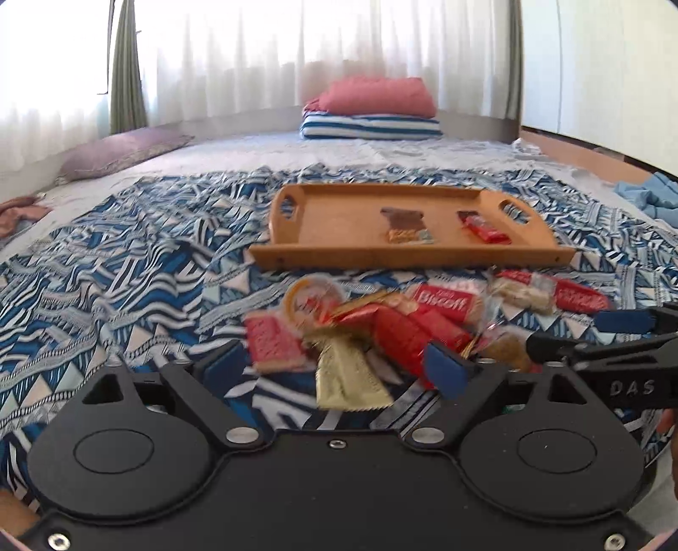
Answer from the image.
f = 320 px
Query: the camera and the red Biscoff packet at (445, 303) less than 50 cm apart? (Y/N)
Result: Y
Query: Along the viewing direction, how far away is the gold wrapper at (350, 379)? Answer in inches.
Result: Around 6.8 in
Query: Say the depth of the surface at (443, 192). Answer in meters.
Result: Around 0.527 m
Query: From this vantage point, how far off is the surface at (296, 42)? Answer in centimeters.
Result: Around 139.1 cm
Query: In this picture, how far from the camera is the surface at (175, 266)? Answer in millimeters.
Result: Around 293 mm
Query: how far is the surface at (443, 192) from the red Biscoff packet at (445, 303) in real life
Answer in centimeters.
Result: Around 35.1 cm
